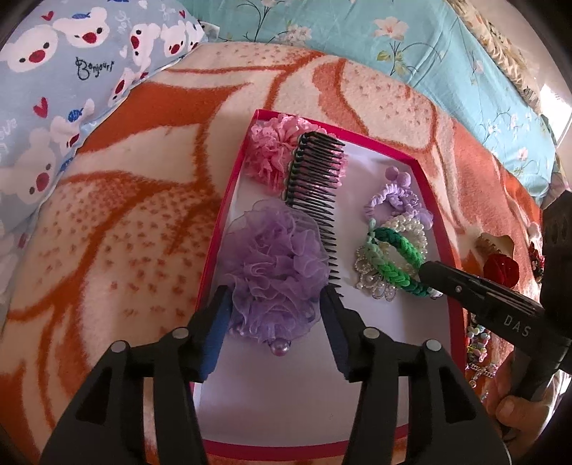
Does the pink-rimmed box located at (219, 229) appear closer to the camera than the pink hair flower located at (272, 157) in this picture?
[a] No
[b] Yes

[b]

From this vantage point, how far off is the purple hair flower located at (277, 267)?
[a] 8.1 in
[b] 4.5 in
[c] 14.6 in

[b]

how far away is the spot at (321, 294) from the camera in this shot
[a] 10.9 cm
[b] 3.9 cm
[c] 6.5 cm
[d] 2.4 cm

[a]

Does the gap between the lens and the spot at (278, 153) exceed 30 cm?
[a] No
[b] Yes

[a]

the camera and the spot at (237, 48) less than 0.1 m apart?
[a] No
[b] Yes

[a]

